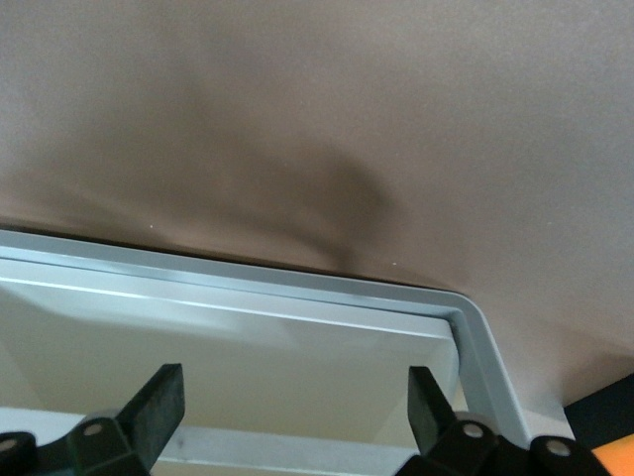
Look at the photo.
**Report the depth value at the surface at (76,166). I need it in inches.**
6.7 in

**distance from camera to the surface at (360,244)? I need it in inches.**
7.5 in

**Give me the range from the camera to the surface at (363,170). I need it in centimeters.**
16.4 cm

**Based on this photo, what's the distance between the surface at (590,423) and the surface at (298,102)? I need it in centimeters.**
29.3 cm

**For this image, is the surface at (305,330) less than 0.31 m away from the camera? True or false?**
true

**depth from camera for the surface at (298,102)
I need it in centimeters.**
14.7 cm

